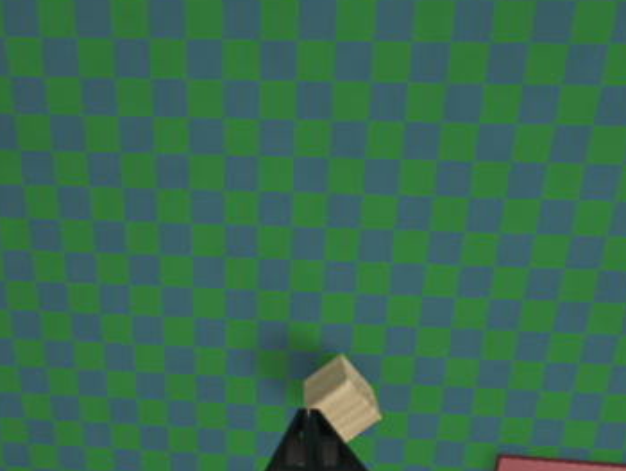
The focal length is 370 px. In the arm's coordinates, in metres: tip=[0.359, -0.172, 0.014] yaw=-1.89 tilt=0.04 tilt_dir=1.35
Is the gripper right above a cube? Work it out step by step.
Cube: at (342, 398)
Where the gripper would land: (302, 294)
Error right in the picture: about 0.024 m
Error up in the picture: about -0.049 m
Picture right, in the arm's axes = (cos(yaw), sin(yaw)) = (cos(-1.89), sin(-1.89)) = (-0.314, -0.949)
Picture up, in the arm's axes = (-sin(yaw), cos(yaw)) = (0.949, -0.314)
Move = error right * picture right + error up * picture up = 0.024 * (-0.314, -0.949) + (-0.049) * (0.949, -0.314) = (-0.054, -0.007) m
Goal = tip + move = (0.359, -0.172) + (-0.054, -0.007) = (0.305, -0.179) m
Length of the move = sqrt((-0.054)^2 + (-0.007)^2) = 0.054 m
Lined up (within 0.02 m)? 0.054 >= 0.02, so no
